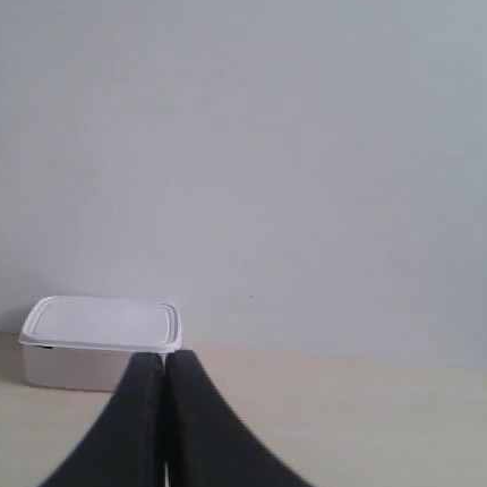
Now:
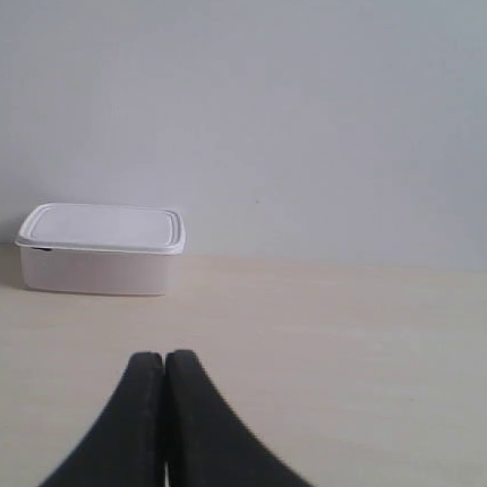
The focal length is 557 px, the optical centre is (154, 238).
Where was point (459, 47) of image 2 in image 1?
[434, 159]
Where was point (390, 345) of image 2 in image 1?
[379, 448]
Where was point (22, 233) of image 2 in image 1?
[25, 330]
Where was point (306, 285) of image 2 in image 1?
[298, 380]
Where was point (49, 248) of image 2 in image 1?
[50, 346]
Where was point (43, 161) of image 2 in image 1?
[47, 257]
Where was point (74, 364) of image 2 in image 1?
hidden
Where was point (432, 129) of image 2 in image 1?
[413, 232]
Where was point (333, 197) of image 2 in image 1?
[323, 293]
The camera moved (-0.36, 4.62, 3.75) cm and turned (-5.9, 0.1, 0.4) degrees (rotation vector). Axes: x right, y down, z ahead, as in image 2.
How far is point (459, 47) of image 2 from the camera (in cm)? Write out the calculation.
In image 1: (434, 159)
Lens distortion: small
Corrected for the turn = (434, 159) rotated by (5.9, -0.1, -0.4) degrees = (438, 97)
Shift in y = 97 - 47 = 50 px
Pixels from centre = 97 - 238 = -141 px
Depth = (focal length · move down - pixels from centre · move ahead) / shift = (557 · 4.62 - (-141) · 3.75) / 50 = (2573.34 - (-528.75)) / 50 = 3102.09 / 50 = 62.0 cm
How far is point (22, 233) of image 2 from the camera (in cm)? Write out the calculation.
In image 1: (25, 330)
Lens distortion: small
Corrected for the turn = (25, 330) rotated by (5.9, -0.1, -0.4) degrees = (26, 273)
Shift in y = 273 - 233 = 40 px
Pixels from centre = 273 - 238 = 35 px
Depth = (focal length · move down - pixels from centre · move ahead) / shift = (557 · 4.62 - 35 · 3.75) / 40 = (2573.34 - 131.25) / 40 = 2442.09 / 40 = 61.1 cm
